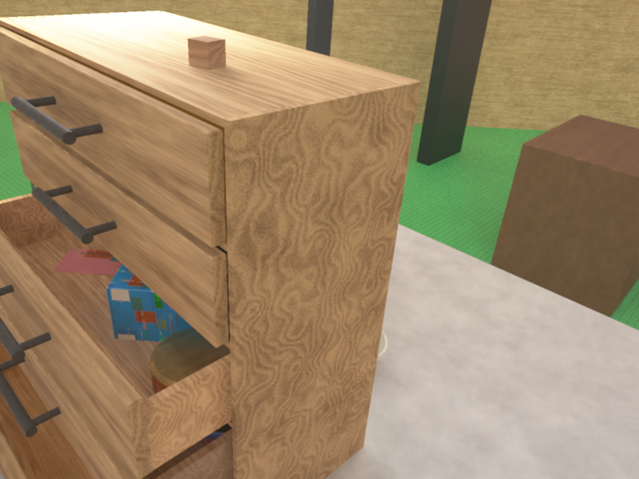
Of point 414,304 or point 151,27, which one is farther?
point 414,304

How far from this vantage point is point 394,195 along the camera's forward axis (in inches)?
19.50

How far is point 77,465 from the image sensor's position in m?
0.625

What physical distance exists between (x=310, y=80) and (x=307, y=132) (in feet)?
0.250

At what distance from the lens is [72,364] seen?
0.458 m

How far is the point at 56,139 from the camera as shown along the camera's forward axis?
1.817 feet

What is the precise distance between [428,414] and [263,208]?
0.487 metres

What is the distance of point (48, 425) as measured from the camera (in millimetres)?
672

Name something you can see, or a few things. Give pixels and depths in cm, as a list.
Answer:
- card [89, 263]: 66.6 cm
- block [207, 52]: 43.4 cm

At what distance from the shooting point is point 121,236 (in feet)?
1.605

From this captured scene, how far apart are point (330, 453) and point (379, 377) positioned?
194mm

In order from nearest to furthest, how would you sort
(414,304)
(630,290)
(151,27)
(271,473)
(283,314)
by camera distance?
1. (283,314)
2. (271,473)
3. (151,27)
4. (414,304)
5. (630,290)

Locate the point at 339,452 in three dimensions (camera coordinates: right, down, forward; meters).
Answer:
(0.024, 0.257, 0.638)

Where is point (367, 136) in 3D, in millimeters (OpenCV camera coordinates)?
(39, -83, 430)

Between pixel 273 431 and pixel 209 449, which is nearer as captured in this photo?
pixel 209 449

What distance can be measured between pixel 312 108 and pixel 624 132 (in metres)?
2.217

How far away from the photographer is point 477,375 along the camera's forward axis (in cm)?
81.1

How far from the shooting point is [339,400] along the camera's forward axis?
0.583m
